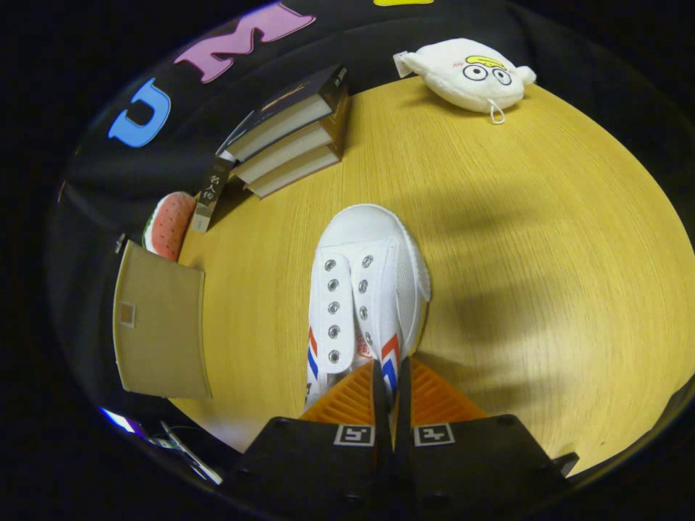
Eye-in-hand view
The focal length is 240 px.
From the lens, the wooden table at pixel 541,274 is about 13.0 centimetres away.
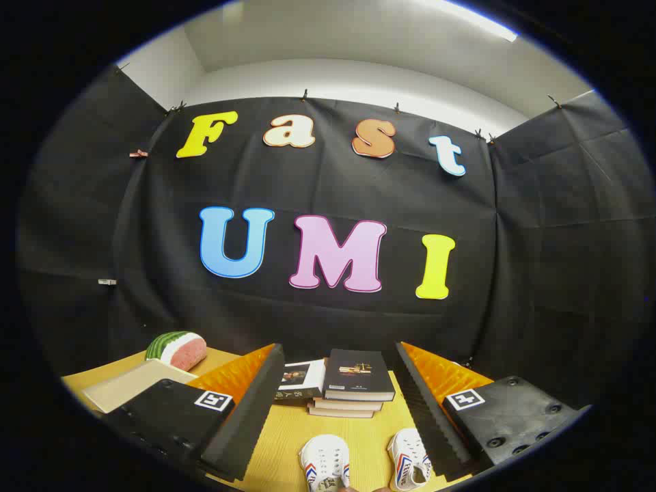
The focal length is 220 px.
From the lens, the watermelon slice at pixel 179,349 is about 49.8 centimetres away.
